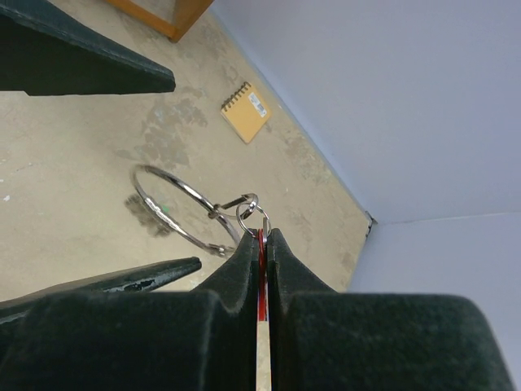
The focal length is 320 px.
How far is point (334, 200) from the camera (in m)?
0.788
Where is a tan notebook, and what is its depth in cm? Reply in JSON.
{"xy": [247, 112], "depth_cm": 62.6}
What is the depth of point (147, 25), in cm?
52.2
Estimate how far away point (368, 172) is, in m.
0.791
